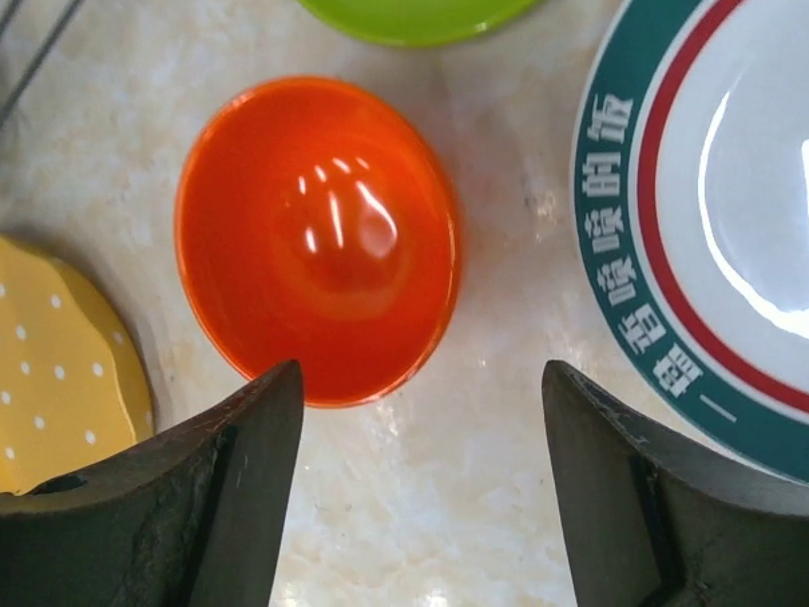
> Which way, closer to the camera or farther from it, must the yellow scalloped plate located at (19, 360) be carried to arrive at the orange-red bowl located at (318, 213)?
closer
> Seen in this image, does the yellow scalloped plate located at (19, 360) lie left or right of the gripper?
left
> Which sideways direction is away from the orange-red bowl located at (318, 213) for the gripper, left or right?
right
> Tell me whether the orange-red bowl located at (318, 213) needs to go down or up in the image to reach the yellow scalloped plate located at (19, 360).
down
